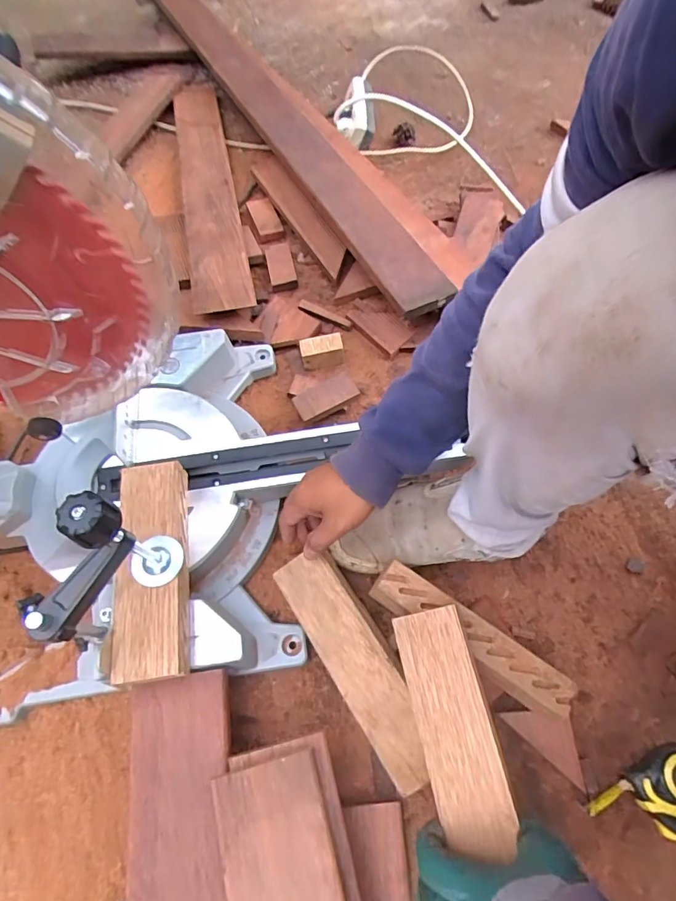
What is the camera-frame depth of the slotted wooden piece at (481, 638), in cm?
48.8
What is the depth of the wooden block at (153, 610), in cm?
49.9
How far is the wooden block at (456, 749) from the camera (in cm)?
42.1
